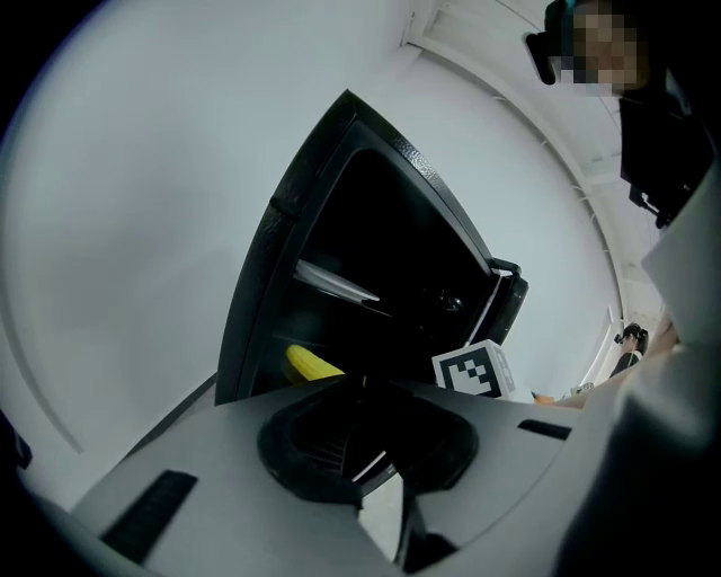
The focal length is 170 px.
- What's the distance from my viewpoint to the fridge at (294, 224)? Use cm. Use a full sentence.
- The depth of the fridge at (294, 224) is 10.6 cm.
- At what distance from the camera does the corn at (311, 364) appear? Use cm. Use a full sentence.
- From the lens, the corn at (311, 364) is about 33.2 cm away.
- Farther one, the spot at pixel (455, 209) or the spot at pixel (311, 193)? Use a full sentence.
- Of the spot at pixel (455, 209) and the spot at pixel (311, 193), the camera is farther from the spot at pixel (455, 209).
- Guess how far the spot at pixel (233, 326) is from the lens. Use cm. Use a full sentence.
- The spot at pixel (233, 326) is at a depth of 10.7 cm.
